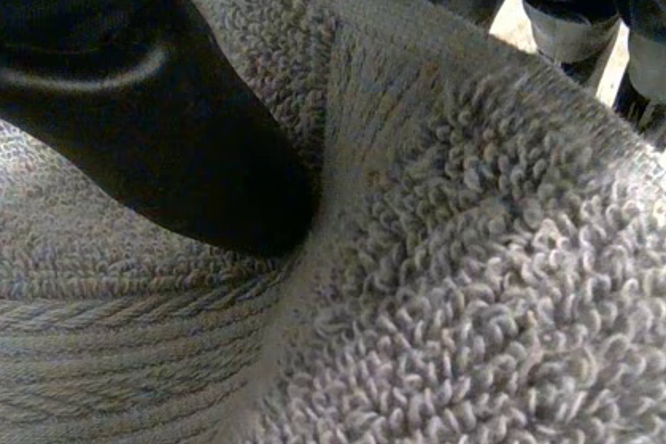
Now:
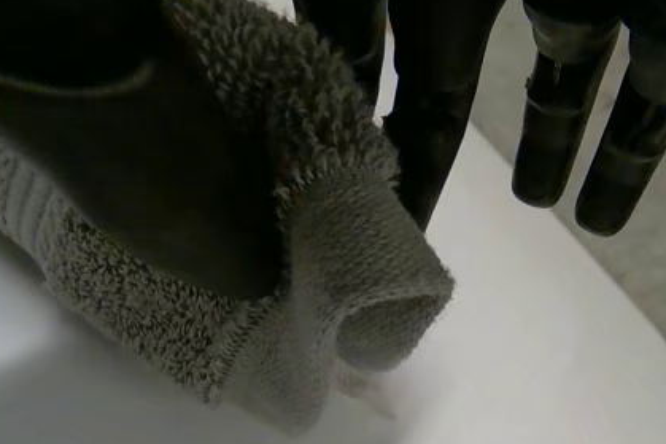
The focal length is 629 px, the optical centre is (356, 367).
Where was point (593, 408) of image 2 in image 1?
out of view
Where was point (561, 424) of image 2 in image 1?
out of view
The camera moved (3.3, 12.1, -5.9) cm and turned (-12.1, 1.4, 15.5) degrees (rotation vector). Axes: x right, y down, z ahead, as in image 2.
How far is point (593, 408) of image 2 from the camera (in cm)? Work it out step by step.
Match in image 1: out of view, so can't triangulate
Depth ≈ 40.1 cm
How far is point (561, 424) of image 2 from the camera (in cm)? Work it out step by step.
Match in image 1: out of view, so can't triangulate
Depth ≈ 35.6 cm
